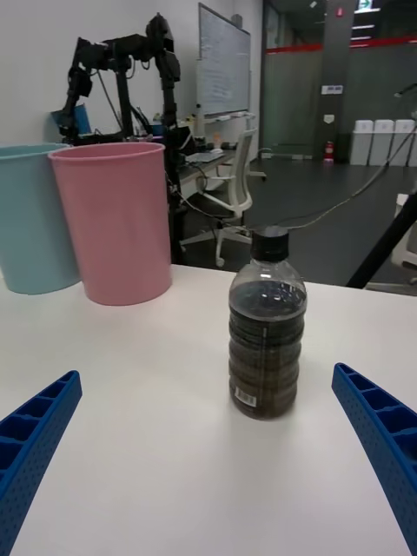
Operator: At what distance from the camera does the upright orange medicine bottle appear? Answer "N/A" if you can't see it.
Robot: N/A
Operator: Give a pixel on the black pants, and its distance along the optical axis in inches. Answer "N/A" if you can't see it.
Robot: N/A
Operator: At which pixel can you see a bottle, and how far away, in inches? Answer "N/A" if you can't see it.
Robot: (x=267, y=339), 11.2 in
